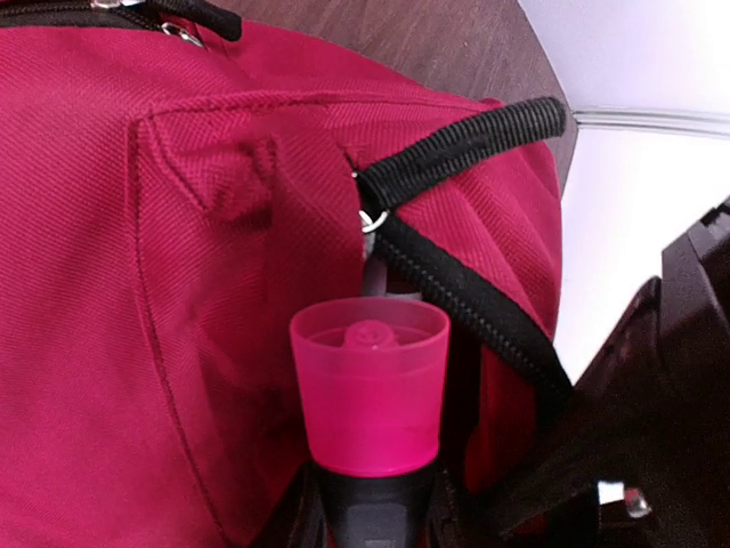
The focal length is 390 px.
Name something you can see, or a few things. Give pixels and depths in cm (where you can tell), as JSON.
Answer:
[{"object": "black zip", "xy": [456, 285], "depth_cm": 7.2}, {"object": "small metal zip ring", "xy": [368, 223]}, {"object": "pink-capped container", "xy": [371, 491], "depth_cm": 6.7}]

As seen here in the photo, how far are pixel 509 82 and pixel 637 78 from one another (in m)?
0.276

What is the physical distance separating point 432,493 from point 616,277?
54.1cm

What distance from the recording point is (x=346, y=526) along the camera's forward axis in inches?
2.72

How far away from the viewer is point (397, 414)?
64 millimetres

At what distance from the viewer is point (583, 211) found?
55.4cm

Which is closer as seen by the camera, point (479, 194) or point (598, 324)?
point (479, 194)

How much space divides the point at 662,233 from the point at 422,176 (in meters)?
0.574

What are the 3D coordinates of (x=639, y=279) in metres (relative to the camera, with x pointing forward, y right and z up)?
(0.464, 0.386, -0.011)

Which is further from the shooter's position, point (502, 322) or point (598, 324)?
point (598, 324)

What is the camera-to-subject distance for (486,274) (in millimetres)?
74

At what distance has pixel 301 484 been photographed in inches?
2.72

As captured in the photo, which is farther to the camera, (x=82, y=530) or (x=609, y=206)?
(x=609, y=206)

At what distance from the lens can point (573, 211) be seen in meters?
0.566

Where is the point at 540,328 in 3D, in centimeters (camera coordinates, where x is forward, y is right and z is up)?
(7.2, 3.4, -1.1)

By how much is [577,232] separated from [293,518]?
0.606m

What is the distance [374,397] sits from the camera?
63 millimetres

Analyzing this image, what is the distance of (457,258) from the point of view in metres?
0.074
